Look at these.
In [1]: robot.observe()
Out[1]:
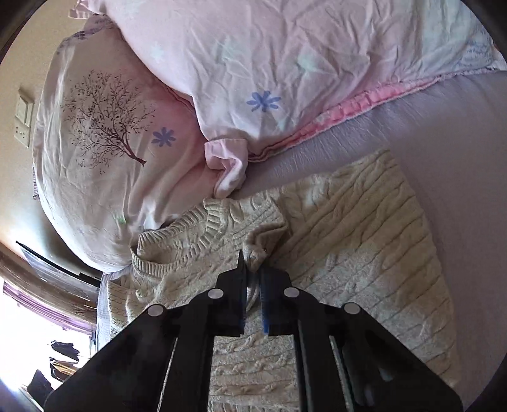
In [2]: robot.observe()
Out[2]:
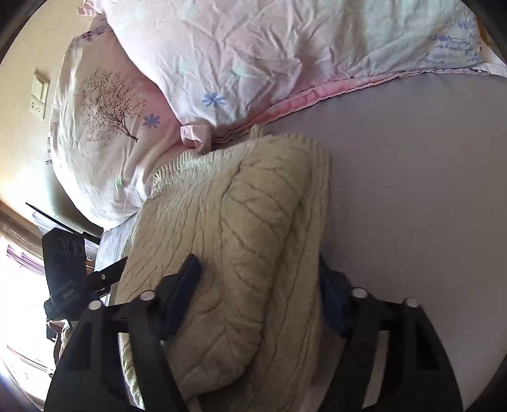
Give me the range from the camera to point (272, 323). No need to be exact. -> 0.09 metres
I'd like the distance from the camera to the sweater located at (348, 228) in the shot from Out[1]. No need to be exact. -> 0.11 metres
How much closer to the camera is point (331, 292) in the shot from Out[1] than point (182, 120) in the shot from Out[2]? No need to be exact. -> 0.14 metres
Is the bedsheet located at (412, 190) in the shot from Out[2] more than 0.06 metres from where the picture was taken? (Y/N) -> Y
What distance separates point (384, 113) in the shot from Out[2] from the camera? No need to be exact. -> 0.14 metres
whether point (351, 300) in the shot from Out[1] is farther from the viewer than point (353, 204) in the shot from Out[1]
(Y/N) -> N
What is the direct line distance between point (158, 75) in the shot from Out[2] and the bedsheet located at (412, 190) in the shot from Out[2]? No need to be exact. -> 0.27 metres
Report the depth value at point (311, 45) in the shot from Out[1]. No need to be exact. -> 0.10 metres
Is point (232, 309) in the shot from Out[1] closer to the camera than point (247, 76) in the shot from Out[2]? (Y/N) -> Y
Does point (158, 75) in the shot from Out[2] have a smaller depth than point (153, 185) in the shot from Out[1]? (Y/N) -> Y
